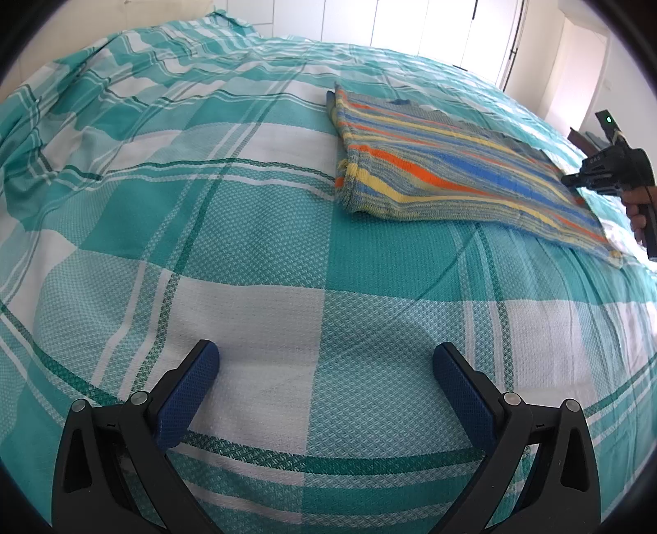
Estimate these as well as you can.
Is the separation between the spot at pixel column 141, row 150 and the camera under 400 millimetres? True or false?
true
What is the depth value of the spot at pixel column 395, row 307? Report lengths in millimeters. Roughly is fine.
101
distance camera the striped garment at column 451, row 164
Report lengths in millimeters. Roughly is fine.
183
So how far away from us is the spot at pixel column 444, row 390 in this picture? Report lengths in millimeters. Roughly is fine.
79
distance camera the spot at pixel column 388, row 286
Report lengths in millimeters. Roughly is fine.
108
What's the distance from my viewpoint to the spot at pixel column 274, row 398? Report lengths in millimeters. Roughly is fine.
78
Could you check if the spot at pixel column 198, row 113 is closer to the camera than 500 millimetres? True or false?
true
depth from camera for the spot at pixel column 336, row 304
Report lengths in millimeters. Roughly is fine.
101
